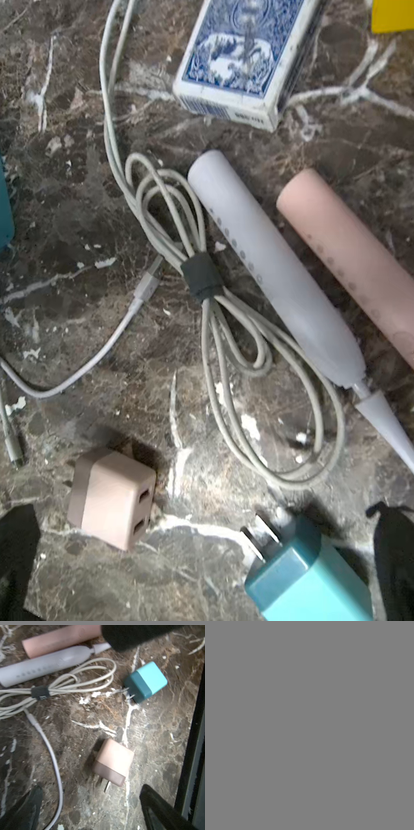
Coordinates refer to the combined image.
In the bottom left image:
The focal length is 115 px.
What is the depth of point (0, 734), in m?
0.17
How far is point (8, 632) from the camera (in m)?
0.19
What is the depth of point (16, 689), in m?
0.17
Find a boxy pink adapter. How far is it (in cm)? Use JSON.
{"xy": [113, 761], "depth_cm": 14.4}
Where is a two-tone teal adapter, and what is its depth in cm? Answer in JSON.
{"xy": [146, 680], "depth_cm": 16.1}
